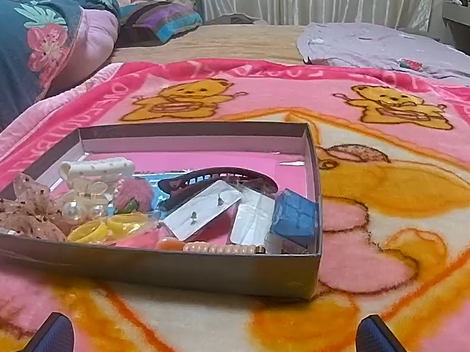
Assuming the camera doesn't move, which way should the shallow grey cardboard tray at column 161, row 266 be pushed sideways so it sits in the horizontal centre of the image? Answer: Right
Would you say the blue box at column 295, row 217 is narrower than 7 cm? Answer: Yes
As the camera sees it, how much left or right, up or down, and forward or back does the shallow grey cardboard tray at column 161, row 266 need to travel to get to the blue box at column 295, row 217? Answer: Right 9.4 cm, up 3.3 cm, forward 1.8 cm
